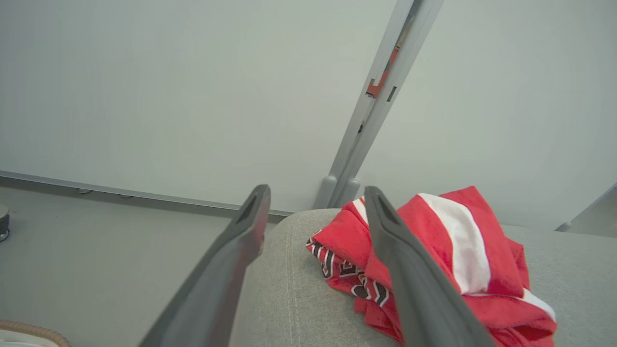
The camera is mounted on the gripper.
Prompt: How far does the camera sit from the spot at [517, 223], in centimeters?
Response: 84.6 cm.

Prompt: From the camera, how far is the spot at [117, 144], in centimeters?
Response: 54.1 cm.

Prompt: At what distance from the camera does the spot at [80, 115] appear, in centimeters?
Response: 49.2 cm.

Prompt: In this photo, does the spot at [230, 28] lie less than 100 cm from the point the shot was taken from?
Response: Yes.

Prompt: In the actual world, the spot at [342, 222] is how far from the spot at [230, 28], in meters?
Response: 0.408 m.

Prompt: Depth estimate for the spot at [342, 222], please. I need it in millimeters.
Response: 256 mm.

